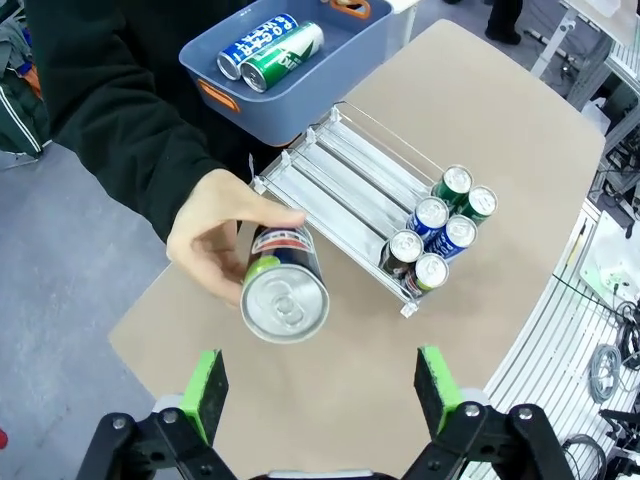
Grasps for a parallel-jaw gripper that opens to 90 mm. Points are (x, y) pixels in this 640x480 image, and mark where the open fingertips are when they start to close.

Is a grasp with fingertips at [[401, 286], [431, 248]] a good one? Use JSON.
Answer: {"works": true}

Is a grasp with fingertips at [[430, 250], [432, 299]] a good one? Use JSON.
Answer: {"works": true}

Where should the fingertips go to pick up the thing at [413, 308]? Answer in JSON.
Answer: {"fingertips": [[375, 253], [425, 243]]}

